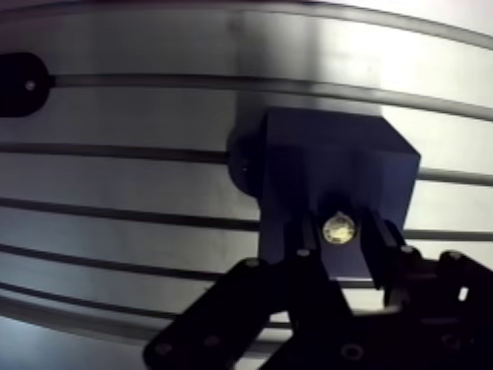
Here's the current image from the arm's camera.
### Edge to edge, how wide is the bolt at pixel [339, 228]?
1.6 cm

### Estimate how far the bolt at pixel [339, 228] lies from the blue block at pixel [335, 167] in the physical scene.
A: 0.8 cm B: 2.9 cm C: 0.4 cm D: 1.5 cm
B

